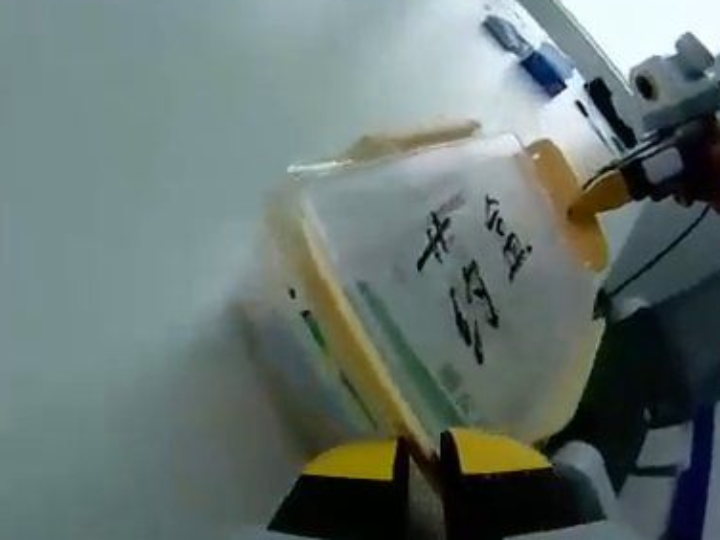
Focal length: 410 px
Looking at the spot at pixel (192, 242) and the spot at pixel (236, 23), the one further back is the spot at pixel (236, 23).
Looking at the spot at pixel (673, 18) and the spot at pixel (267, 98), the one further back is the spot at pixel (673, 18).
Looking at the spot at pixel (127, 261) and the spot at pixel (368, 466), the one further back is the spot at pixel (127, 261).
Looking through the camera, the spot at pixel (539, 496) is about 7.2 cm away.
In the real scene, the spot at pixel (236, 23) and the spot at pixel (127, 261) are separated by 29.0 cm, point to point.
